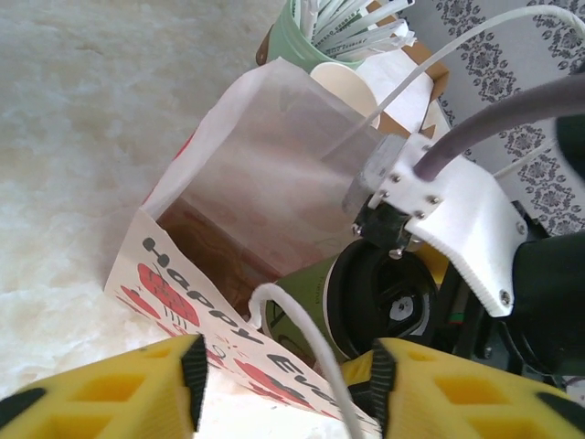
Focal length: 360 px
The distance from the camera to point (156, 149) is 42.1 centimeters.
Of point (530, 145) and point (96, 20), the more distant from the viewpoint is point (530, 145).
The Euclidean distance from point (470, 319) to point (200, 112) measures 41.1 centimeters.
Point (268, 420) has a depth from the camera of 39.1 centimeters.
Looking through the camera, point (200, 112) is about 46.3 centimeters away.
